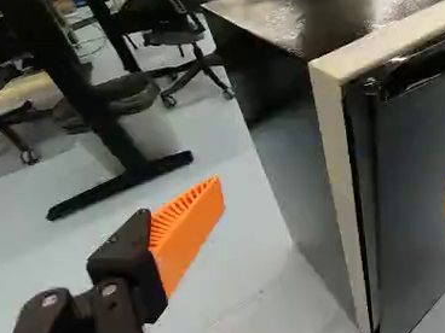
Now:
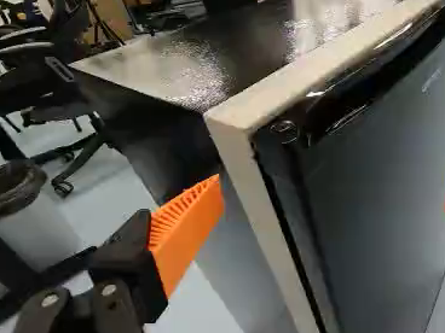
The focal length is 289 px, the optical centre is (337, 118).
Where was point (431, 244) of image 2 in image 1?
out of view
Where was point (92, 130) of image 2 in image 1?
[193, 57]
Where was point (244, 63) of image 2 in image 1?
[340, 21]
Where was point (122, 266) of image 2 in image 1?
on the gripper
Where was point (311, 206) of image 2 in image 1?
[377, 146]
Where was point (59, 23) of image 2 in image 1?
out of view
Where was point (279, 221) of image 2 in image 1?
[349, 153]
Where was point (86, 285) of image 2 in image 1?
[180, 179]
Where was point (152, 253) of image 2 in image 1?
on the gripper
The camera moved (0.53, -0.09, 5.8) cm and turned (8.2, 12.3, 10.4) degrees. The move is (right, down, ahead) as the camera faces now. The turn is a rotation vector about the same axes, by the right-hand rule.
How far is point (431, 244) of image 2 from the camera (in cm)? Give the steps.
Match in image 1: out of view, so can't triangulate
Estimated depth ≈ 56.3 cm
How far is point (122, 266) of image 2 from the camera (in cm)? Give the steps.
Match in image 1: it moves with the camera, so can't triangulate
Estimated depth ≈ 10.6 cm
